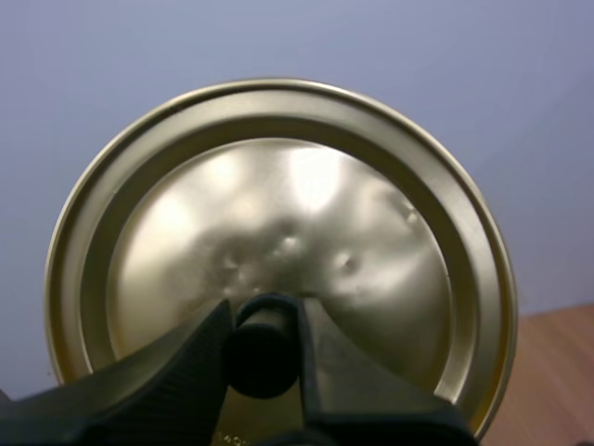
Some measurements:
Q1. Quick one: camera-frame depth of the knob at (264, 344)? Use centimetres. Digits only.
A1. 10.7

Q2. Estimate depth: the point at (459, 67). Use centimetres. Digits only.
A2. 39.0

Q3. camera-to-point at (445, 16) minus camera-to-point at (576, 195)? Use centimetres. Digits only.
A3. -13.3

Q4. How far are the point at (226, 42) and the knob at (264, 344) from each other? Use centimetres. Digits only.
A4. 32.6

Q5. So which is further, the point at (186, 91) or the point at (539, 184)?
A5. point at (539, 184)

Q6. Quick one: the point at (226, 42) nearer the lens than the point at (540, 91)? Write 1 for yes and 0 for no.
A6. 1

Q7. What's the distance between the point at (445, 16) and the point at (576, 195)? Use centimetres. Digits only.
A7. 32.0

